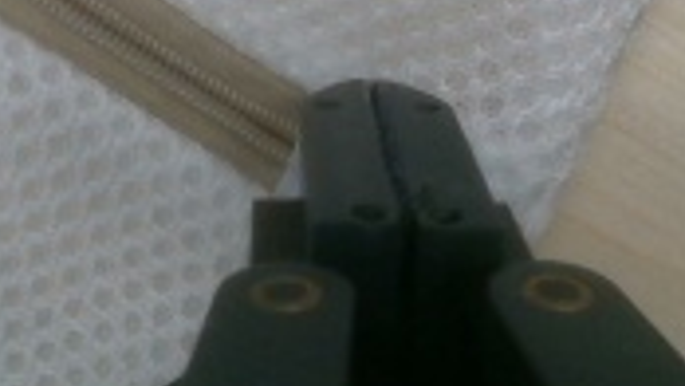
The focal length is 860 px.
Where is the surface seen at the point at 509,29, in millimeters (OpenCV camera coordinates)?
(18, -18, 93)

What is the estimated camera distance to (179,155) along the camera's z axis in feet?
0.31

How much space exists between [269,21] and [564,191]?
0.04m

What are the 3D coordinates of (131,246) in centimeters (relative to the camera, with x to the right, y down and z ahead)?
(-2.3, 0.6, 9.5)

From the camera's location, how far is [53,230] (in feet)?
0.31

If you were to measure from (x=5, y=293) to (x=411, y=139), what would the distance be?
0.05 meters

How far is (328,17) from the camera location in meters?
0.09

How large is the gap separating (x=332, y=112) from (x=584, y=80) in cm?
3.3

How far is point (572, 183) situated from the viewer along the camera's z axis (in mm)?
99

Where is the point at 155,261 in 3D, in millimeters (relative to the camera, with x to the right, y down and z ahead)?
(-21, 7, 95)

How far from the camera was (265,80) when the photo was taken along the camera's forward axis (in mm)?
94

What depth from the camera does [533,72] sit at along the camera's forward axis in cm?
9.7

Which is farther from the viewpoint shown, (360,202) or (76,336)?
(76,336)

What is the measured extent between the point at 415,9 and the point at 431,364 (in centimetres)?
3.9

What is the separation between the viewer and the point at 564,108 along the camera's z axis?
9.7cm

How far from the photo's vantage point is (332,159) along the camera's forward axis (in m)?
0.08

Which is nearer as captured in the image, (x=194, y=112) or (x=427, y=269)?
(x=427, y=269)

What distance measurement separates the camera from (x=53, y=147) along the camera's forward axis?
0.09 metres

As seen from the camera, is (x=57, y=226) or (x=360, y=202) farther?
(x=57, y=226)

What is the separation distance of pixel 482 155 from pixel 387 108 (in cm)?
1.3

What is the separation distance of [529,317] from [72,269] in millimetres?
54
